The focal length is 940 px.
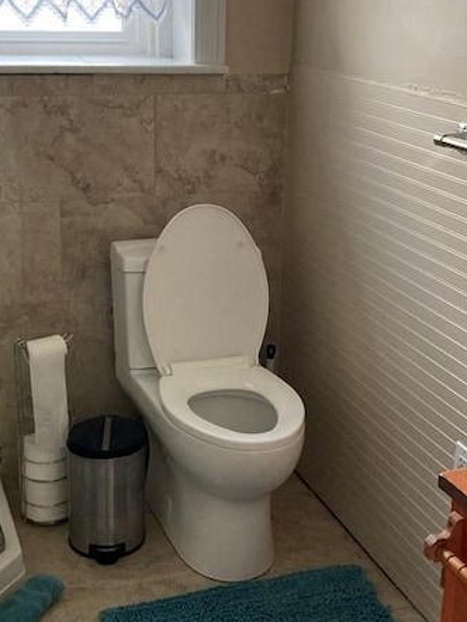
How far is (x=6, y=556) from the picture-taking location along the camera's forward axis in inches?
95.2

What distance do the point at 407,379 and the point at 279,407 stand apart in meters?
0.36

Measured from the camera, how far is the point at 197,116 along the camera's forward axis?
2775 millimetres

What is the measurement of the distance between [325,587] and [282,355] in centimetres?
85

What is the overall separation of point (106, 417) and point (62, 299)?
1.27 ft

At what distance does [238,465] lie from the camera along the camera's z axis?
2.31 metres

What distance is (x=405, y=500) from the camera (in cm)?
239

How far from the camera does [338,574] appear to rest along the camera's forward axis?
2.51 metres

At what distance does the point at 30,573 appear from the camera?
8.22 ft

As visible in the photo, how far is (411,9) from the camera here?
2.16 metres

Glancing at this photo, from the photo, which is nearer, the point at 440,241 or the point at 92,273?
the point at 440,241

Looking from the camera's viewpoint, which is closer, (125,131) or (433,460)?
(433,460)

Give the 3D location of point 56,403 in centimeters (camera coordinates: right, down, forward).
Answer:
(-49, 26, 263)

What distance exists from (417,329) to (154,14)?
1300 mm

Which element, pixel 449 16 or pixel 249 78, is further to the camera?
pixel 249 78

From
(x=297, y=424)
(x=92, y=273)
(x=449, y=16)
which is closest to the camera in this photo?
(x=449, y=16)

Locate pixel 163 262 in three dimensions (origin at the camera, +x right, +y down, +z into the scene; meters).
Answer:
(-0.20, -0.14, 2.65)

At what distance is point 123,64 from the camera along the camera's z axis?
8.84 ft

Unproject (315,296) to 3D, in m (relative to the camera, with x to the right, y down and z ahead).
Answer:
(0.25, -0.04, 2.81)

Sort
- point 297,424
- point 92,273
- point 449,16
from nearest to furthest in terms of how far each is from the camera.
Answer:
point 449,16 → point 297,424 → point 92,273

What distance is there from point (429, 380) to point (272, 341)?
93 cm

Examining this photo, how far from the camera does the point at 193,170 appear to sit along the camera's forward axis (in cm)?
282

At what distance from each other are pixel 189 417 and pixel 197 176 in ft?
2.64
